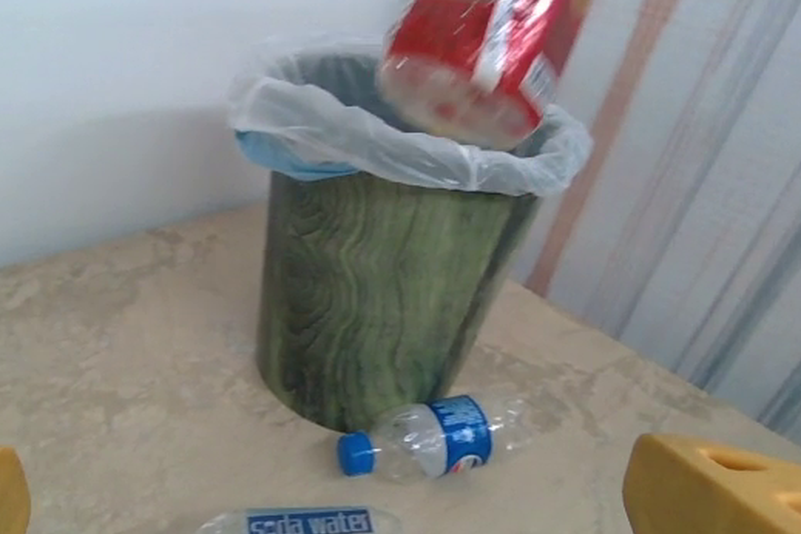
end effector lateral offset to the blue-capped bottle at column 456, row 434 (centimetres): right by 10.3
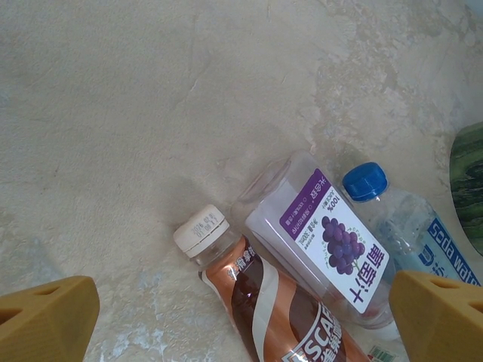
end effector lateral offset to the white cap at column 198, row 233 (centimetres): left by 2.4
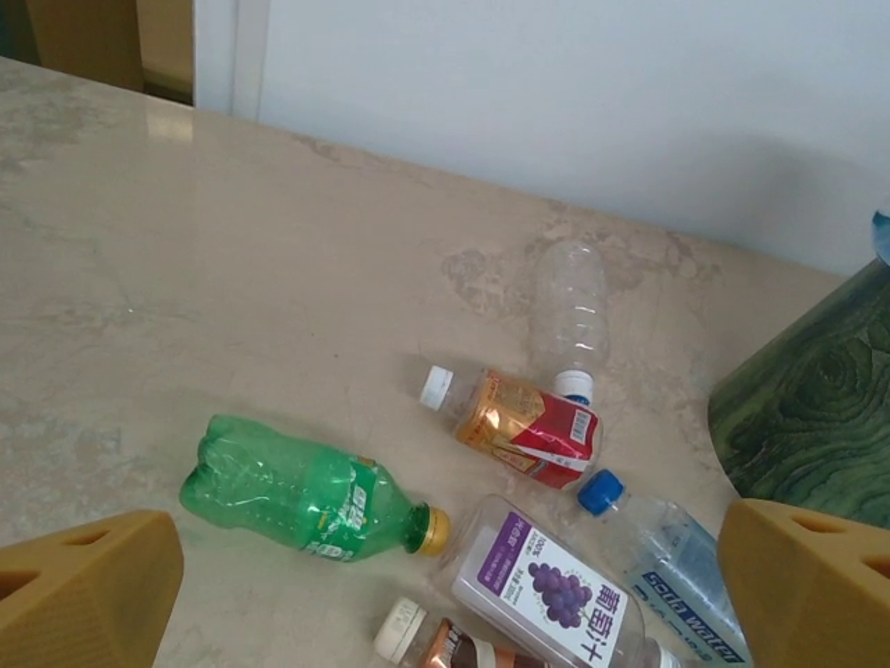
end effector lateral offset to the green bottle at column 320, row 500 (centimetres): left by 6.8
